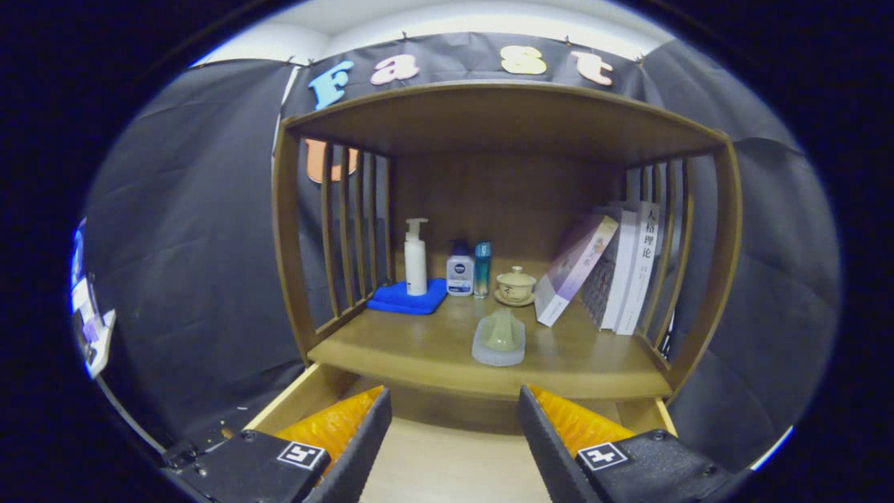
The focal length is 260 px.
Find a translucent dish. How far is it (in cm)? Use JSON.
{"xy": [499, 338], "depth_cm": 32.8}
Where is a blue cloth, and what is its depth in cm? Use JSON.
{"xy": [406, 302], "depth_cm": 49.4}
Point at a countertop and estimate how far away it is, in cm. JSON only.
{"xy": [417, 349], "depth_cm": 36.8}
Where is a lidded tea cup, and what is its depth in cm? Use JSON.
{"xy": [516, 286], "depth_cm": 50.3}
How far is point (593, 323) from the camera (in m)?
0.442
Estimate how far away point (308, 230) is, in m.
0.926
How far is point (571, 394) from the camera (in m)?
0.262
